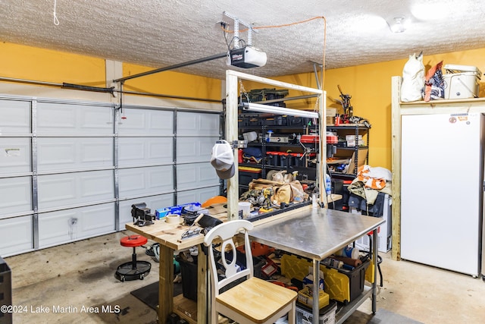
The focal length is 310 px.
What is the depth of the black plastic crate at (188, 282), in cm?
256.4
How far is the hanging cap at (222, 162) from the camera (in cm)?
226.2
